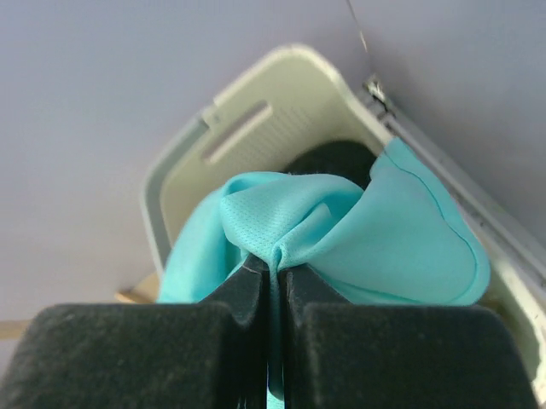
Prompt: Is the camera more than 30 centimeters away from the point at [473, 158]? Reply YES or NO.
Response: YES.

Prompt: Distance of the point at [206, 108] from camera < 19 centimeters? Reply YES or NO.
Response: NO.

Prompt: I wonder if the point at [256, 77] is further away from the camera than the point at [206, 160]. Reply YES or NO.
Response: NO.

Prompt: Tell me the distance from the viewpoint to the point at [485, 227].
Response: Roughly 40.9 centimeters from the viewpoint.

